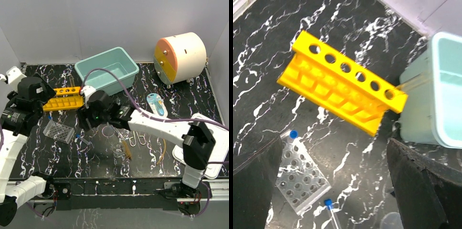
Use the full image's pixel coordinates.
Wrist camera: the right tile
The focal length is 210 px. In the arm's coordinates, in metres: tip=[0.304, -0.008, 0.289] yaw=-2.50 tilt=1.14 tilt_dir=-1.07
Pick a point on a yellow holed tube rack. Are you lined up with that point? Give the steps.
Yellow holed tube rack: pixel (343, 88)
Going straight down, the gripper lands at: (292, 157)
Gap right in the image: about 0.091 m
Gap up in the image: about 0.140 m
Image right, in the arm's axes = (cos(yaw), sin(yaw)) = (cos(-2.50), sin(-2.50)) = (-0.801, -0.598)
Image up, in the arm's axes = (-sin(yaw), cos(yaw)) = (0.598, -0.801)
Move = gap right * image right + gap up * image up = 0.091 * (-0.801, -0.598) + 0.140 * (0.598, -0.801) = (0.011, -0.167) m
Goal = tip + move = (0.304, -0.008) + (0.011, -0.167) = (0.315, -0.175) m
Distance to move = sqrt(0.011^2 + (-0.167)^2) = 0.167 m
Lined up (within 0.02 m)? 0.167 >= 0.02, so no
